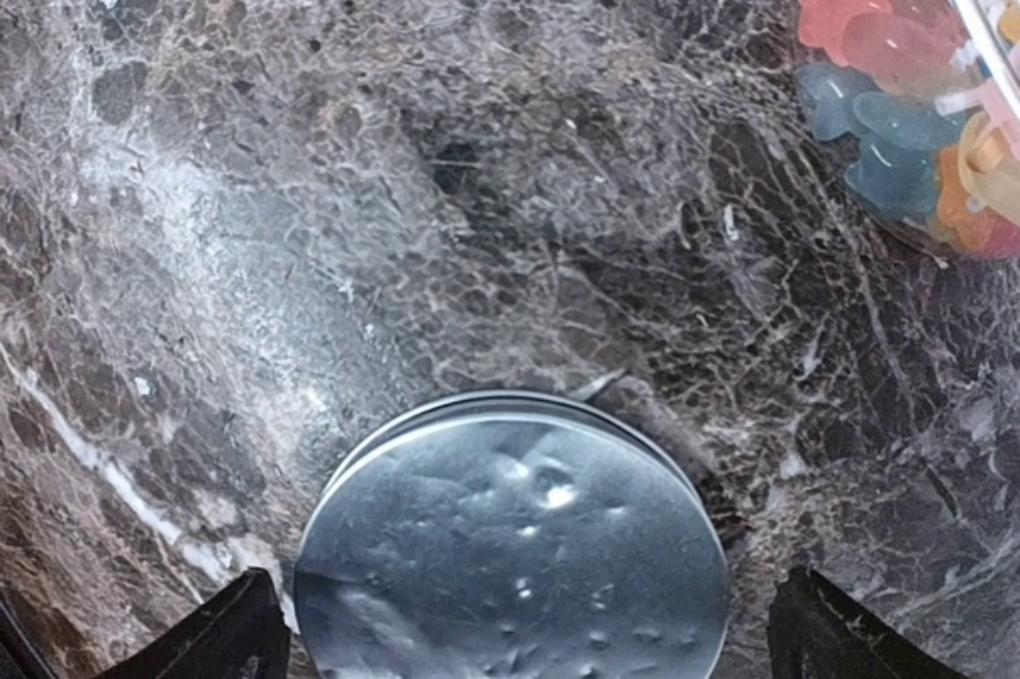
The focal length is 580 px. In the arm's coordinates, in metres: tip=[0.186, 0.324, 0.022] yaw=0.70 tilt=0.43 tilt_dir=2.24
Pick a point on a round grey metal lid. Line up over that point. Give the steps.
Round grey metal lid: at (514, 561)
Going straight down, the gripper lands at: (528, 609)
Error right in the picture ≈ -0.002 m
Error up in the picture ≈ 0.010 m
Picture right, in the arm's axes = (cos(yaw), sin(yaw)) = (cos(0.70), sin(0.70)) = (0.765, 0.644)
Picture up, in the arm's axes = (-sin(yaw), cos(yaw)) = (-0.644, 0.765)
Move = error right × picture right + error up × picture up = -0.002 × (0.765, 0.644) + 0.010 × (-0.644, 0.765) = (-0.008, 0.006) m
Target = tip + move = (0.186, 0.324) + (-0.008, 0.006) = (0.178, 0.330) m
Distance to move = √((-0.008)² + 0.006²) = 0.010 m
Lined up before the move (within 0.02 m)? 0.010 < 0.02, so yes
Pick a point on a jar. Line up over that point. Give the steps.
Jar: at (942, 14)
Going straight down, the gripper lands at: (528, 609)
Error right in the picture ≈ 0.061 m
Error up in the picture ≈ 0.096 m
Picture right, in the arm's axes = (cos(yaw), sin(yaw)) = (cos(0.70), sin(0.70)) = (0.765, 0.644)
Picture up, in the arm's axes = (-sin(yaw), cos(yaw)) = (-0.644, 0.765)
Move = error right × picture right + error up × picture up = 0.061 × (0.765, 0.644) + 0.096 × (-0.644, 0.765) = (-0.015, 0.113) m
Target = tip + move = (0.186, 0.324) + (-0.015, 0.113) = (0.171, 0.437) m
Distance to move = √((-0.015)² + 0.113²) = 0.114 m
Lined up before the move (within 0.02 m)? 0.114 ≥ 0.02, so no
